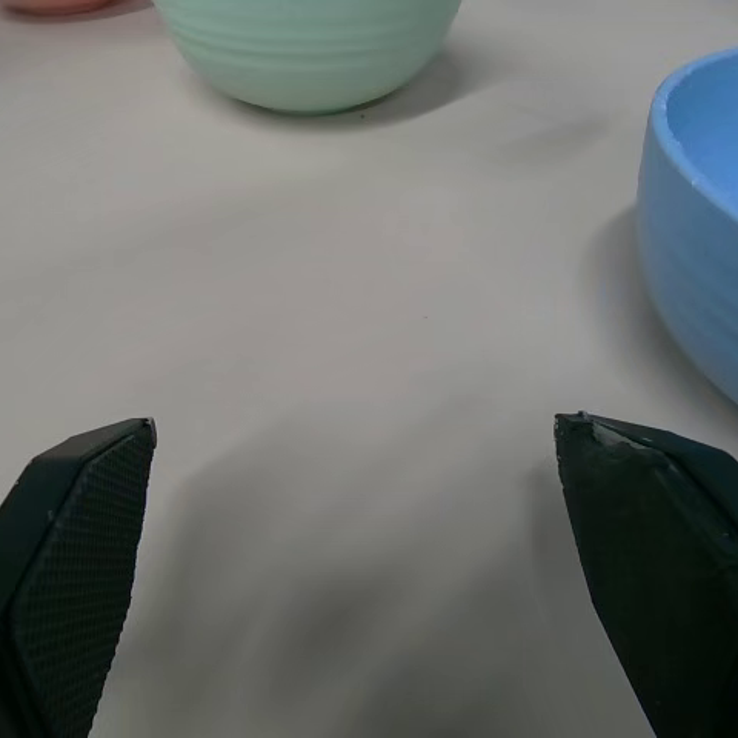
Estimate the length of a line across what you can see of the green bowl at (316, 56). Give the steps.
Real span ≈ 9.3 cm
Edges: (185, 56), (434, 56)
Span in the image = 434 − 185 = 249 px
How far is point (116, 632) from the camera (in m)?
0.08
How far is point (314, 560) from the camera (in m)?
0.12
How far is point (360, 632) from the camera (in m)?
0.11
